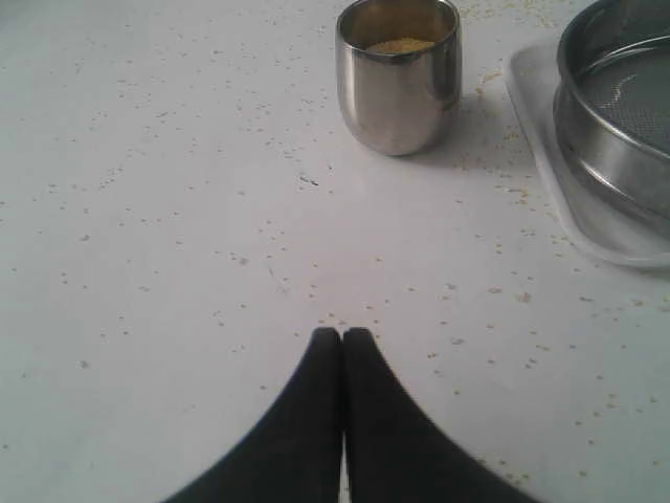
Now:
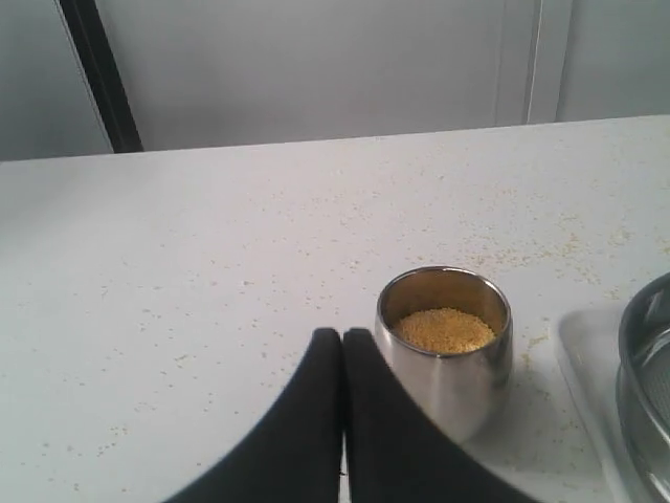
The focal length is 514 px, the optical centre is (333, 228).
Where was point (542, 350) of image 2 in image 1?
[495, 84]
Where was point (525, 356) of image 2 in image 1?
[478, 90]
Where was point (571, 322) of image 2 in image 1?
[522, 56]
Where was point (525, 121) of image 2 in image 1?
out of view
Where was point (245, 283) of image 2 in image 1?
[215, 52]
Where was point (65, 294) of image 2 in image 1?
[39, 74]
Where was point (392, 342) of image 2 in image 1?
[353, 54]
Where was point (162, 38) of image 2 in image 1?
out of view
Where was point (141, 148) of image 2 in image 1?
out of view
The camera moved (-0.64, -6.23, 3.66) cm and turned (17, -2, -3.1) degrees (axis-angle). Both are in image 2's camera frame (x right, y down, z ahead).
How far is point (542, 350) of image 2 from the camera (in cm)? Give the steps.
In image 1: (495, 84)
Lens distortion: small
Corrected for the turn = (495, 84) rotated by (-17, 2, 3.1) degrees = (512, 248)
Shift in y = 248 - 350 = -102 px
Pixels from centre = 248 - 228 = 20 px
Depth = (focal length × move down - pixels from centre × move ahead) / shift = (514 × (-6.23) - 20 × 3.66) / (-102) = (-3202.22 - 73.2) / (-102) = -3275.42 / (-102) = 32.1 cm
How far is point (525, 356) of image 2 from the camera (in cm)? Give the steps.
In image 1: (478, 90)
Lens distortion: small
Corrected for the turn = (478, 90) rotated by (-17, 2, 3.1) degrees = (496, 253)
Shift in y = 253 - 356 = -103 px
Pixels from centre = 253 - 228 = 25 px
Depth = (focal length × move down - pixels from centre × move ahead) / shift = (514 × (-6.23) - 25 × 3.66) / (-103) = (-3202.22 - 91.5) / (-103) = -3293.72 / (-103) = 32.0 cm
